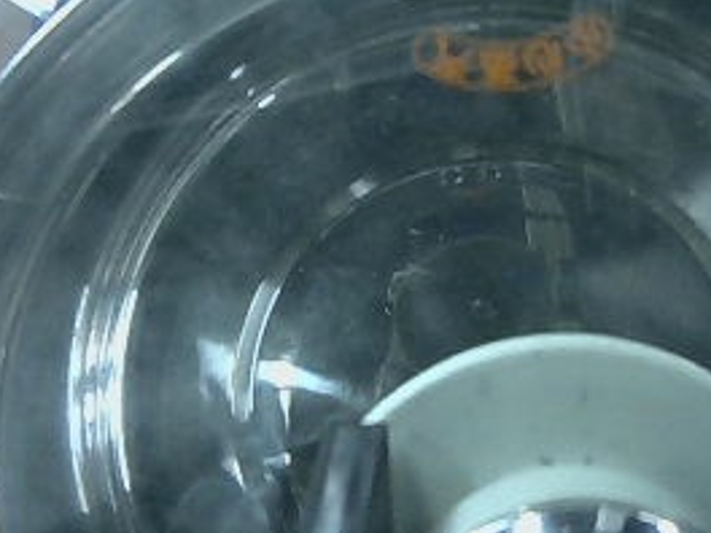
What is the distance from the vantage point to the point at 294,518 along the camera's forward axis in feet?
0.664

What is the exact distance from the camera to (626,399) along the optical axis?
0.486 feet

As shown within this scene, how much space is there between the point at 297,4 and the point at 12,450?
0.082 meters

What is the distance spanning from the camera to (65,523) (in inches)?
8.12

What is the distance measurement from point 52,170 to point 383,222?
5.1 centimetres

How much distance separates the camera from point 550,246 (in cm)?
19.9

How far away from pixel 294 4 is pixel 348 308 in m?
0.048

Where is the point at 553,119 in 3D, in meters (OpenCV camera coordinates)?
(0.031, -0.023, 0.197)

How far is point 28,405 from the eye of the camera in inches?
8.00

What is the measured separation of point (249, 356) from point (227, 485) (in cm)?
2.1

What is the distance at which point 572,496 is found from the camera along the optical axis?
0.446 ft

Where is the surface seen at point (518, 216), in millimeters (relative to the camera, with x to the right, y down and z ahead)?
(26, -8, 200)

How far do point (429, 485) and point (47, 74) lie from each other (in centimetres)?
8.9

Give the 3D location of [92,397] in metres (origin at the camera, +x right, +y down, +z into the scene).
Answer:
(-0.041, 0.020, 0.205)

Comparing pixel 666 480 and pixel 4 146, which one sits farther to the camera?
pixel 4 146

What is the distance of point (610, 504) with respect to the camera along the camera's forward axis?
0.134 meters

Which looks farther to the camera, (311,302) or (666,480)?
(311,302)

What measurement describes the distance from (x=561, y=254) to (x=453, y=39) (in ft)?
0.125

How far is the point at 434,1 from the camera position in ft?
0.632

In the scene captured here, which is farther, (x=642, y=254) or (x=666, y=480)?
(x=642, y=254)

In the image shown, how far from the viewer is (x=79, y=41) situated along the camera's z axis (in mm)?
191
